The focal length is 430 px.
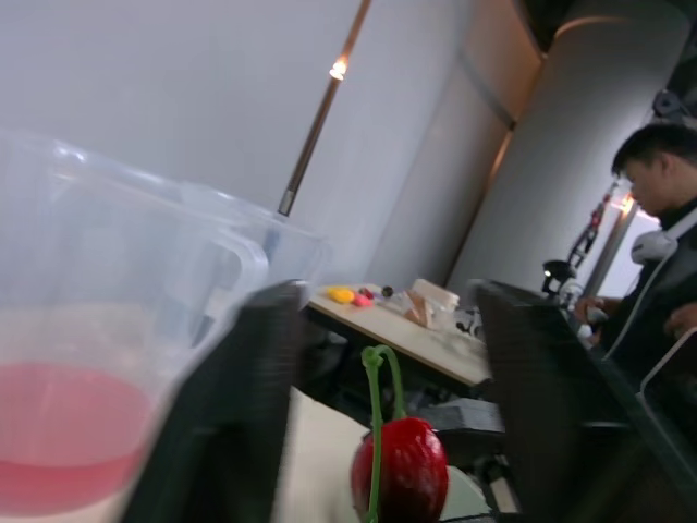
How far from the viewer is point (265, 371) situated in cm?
6.5

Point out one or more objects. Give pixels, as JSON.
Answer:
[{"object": "stem", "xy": [376, 413]}, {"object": "person", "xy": [651, 316]}]

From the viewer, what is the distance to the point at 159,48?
83.8cm

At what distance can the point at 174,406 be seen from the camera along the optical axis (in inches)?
2.53

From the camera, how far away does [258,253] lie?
1.148 ft

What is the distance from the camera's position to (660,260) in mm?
1021

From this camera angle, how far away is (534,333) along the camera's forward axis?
0.071 m
